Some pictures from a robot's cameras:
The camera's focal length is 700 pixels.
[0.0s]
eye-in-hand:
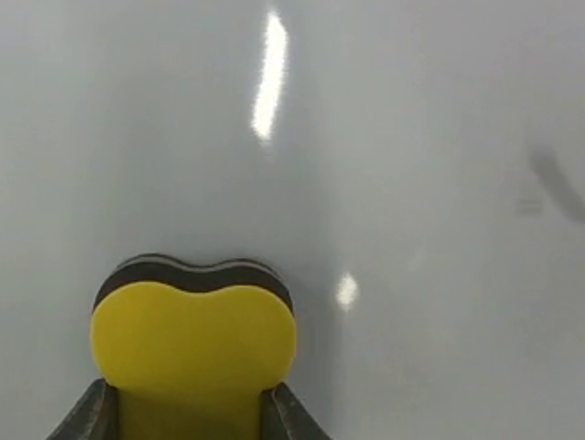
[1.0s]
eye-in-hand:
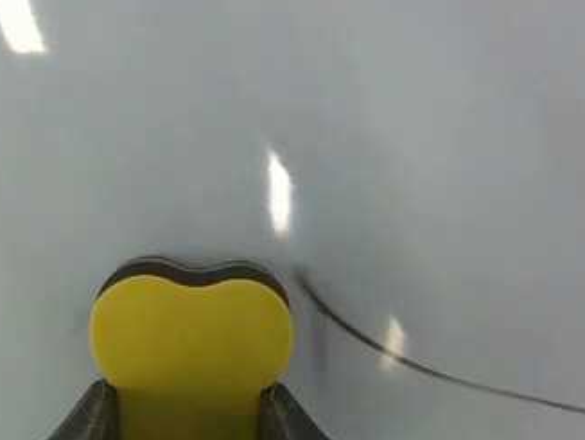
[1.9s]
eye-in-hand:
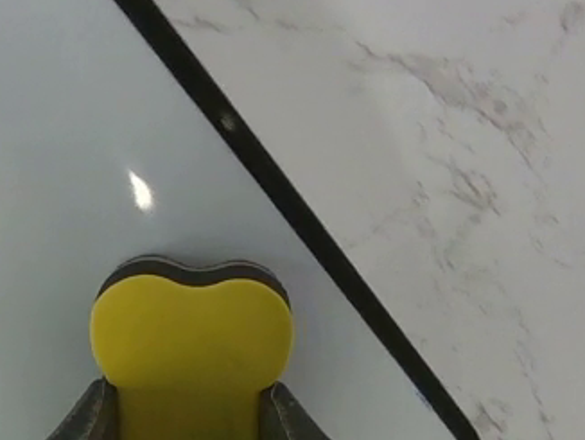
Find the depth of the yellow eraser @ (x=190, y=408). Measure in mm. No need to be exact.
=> 135 millimetres
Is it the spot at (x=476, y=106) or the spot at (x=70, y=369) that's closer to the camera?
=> The spot at (x=70, y=369)
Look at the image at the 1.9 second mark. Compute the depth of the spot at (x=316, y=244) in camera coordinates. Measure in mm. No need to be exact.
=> 152 millimetres
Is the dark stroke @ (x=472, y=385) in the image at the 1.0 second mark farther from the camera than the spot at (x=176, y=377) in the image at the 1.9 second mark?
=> Yes
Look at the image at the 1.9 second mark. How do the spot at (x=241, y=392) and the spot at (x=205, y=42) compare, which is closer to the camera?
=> The spot at (x=241, y=392)
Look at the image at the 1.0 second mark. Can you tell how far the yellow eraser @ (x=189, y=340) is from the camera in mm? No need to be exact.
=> 130 millimetres
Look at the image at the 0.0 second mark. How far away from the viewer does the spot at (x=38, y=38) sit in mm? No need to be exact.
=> 131 millimetres
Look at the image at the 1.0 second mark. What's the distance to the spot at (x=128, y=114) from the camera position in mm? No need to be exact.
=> 141 millimetres
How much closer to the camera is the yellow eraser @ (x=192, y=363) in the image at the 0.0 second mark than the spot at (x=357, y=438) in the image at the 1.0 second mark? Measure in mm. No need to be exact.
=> 25 millimetres
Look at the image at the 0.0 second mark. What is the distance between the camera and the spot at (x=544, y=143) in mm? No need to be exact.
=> 149 millimetres
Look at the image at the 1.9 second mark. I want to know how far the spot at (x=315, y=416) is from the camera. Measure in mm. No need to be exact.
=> 152 millimetres
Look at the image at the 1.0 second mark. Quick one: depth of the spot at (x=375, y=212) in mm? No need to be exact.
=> 150 millimetres
